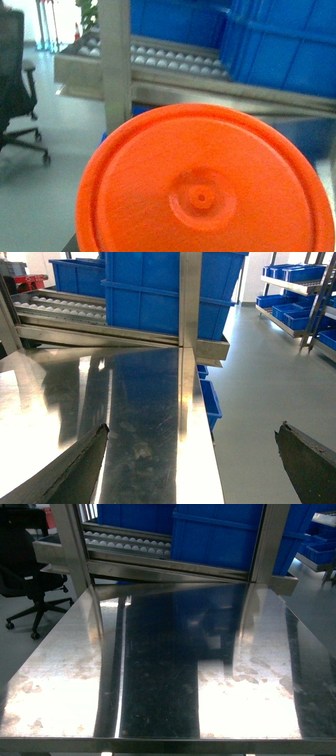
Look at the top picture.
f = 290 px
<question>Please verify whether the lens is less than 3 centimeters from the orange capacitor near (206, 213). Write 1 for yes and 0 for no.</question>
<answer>0</answer>
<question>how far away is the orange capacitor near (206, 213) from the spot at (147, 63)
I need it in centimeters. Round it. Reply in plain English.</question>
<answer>Measured in 3D, the distance from the spot at (147, 63) to the orange capacitor near (206, 213) is 91 centimeters.</answer>
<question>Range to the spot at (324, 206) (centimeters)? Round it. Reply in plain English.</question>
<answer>The distance from the camera to the spot at (324, 206) is 6 centimeters.</answer>
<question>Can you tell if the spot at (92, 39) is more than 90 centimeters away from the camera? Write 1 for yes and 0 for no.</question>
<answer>1</answer>
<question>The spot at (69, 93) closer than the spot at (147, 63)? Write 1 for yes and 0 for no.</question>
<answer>1</answer>
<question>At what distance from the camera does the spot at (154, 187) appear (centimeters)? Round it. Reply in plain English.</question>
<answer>From where the picture was taken, the spot at (154, 187) is about 6 centimeters away.</answer>
